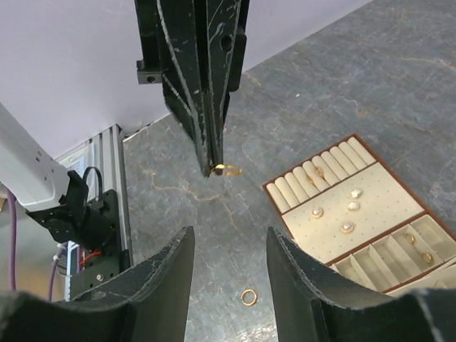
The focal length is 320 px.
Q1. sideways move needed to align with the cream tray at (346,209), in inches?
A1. right 5.7 in

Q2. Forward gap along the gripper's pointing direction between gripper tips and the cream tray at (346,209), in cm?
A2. 16.0 cm

